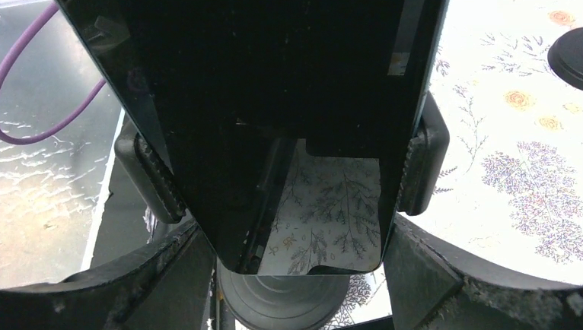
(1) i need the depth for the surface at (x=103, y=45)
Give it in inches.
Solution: 2.8 in
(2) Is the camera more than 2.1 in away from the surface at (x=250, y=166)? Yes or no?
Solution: yes
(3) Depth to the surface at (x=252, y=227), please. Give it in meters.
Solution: 0.118 m
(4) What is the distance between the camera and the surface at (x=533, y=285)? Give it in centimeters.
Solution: 6.1 cm
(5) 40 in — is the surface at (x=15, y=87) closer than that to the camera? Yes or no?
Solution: yes
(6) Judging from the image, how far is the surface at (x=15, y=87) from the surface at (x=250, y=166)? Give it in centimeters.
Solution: 57.0 cm
